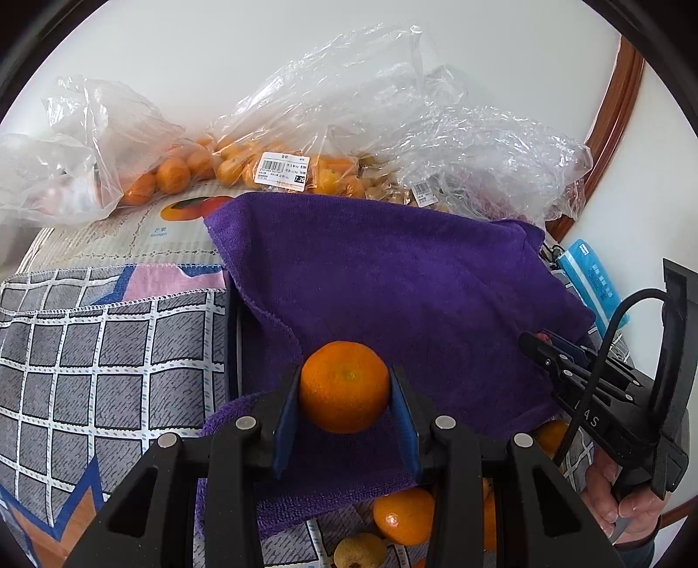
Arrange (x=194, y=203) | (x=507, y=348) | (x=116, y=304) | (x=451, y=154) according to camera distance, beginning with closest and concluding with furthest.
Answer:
(x=116, y=304), (x=507, y=348), (x=194, y=203), (x=451, y=154)

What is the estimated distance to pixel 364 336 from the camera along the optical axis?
17.3cm

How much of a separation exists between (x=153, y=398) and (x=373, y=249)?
199mm

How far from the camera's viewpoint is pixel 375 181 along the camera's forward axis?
27.2 centimetres

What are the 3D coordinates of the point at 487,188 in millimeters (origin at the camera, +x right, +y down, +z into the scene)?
(170, -138, 267)

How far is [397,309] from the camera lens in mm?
192

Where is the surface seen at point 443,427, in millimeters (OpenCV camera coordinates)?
(30, 38, 72)

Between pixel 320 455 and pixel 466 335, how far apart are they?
0.140 metres

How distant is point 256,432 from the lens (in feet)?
0.232

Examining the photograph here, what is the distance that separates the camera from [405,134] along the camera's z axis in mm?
261

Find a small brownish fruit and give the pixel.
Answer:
(360, 550)

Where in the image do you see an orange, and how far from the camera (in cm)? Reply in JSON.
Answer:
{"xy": [343, 386], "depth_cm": 9.7}

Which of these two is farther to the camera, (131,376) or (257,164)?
(257,164)

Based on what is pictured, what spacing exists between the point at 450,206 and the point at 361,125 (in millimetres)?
136

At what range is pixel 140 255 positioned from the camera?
16.7cm

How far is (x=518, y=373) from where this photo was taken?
7.23 inches

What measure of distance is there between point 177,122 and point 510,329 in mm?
448

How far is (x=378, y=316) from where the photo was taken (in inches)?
7.28

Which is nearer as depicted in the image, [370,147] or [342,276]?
[342,276]
